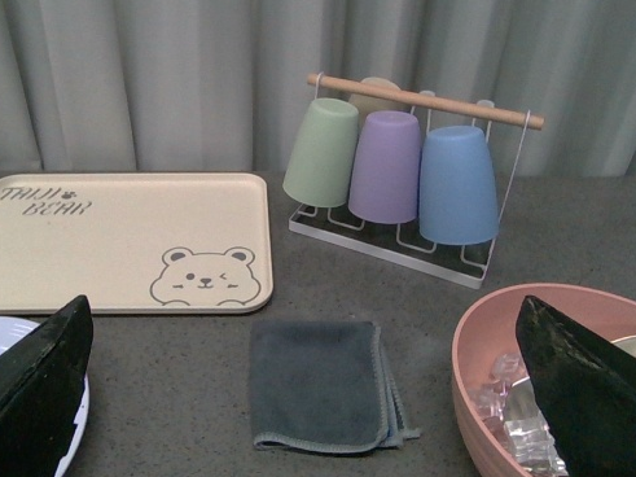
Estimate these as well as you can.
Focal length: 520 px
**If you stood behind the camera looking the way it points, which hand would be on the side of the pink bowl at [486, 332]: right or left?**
Right.

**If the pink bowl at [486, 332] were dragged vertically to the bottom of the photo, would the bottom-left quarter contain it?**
No.

